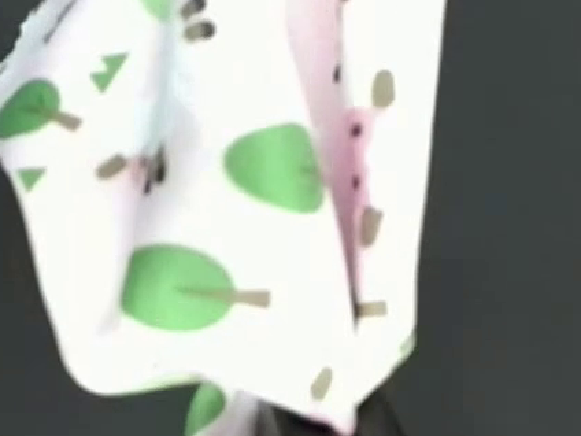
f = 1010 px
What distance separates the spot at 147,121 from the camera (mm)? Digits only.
163

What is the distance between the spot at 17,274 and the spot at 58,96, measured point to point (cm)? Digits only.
25.3

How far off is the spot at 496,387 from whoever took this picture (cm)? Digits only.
48.5

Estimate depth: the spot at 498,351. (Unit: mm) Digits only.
477

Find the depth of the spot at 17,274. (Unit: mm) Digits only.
398

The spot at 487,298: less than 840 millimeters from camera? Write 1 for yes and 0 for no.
1

